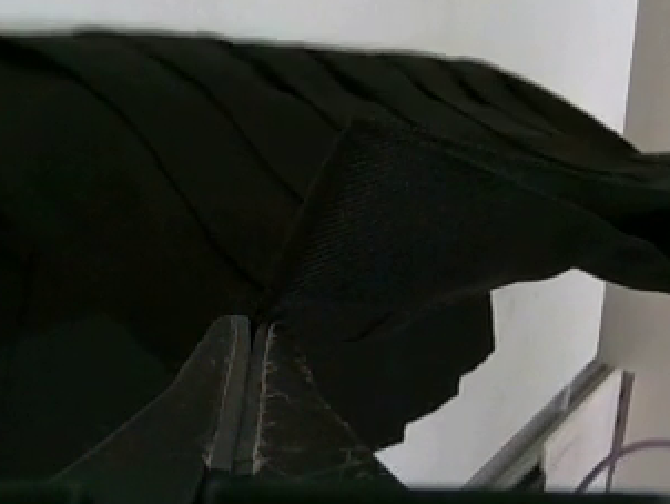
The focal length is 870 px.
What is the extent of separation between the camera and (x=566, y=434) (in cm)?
80.1

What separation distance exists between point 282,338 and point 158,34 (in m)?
0.208

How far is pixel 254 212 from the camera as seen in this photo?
0.319 metres

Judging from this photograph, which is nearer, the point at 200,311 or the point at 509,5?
the point at 200,311

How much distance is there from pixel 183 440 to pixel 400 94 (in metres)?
0.336

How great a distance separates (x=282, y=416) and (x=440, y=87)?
1.187 ft

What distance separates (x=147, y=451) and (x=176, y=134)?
0.219 m

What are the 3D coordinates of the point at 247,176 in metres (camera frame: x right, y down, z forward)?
(-0.032, -0.028, 0.320)

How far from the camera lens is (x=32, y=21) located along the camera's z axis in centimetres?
26.9

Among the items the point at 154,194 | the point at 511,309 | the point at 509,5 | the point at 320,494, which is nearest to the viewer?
the point at 320,494

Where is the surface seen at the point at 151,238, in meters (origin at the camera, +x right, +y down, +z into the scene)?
(-0.061, -0.004, 0.285)

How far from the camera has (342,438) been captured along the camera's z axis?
95 millimetres

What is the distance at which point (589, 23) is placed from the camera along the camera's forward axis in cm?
66.3

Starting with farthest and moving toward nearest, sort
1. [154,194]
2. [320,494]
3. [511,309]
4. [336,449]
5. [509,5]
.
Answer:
[511,309], [509,5], [154,194], [336,449], [320,494]

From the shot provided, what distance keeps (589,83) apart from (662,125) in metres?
0.191

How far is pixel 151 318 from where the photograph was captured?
0.289 metres

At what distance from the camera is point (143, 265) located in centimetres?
28.4

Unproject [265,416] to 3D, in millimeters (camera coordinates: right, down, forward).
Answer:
(-8, 19, 101)

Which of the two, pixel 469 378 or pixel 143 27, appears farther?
pixel 469 378

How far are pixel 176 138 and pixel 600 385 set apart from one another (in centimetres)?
67.1

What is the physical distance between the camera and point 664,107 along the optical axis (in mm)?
838

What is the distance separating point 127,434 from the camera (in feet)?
0.312
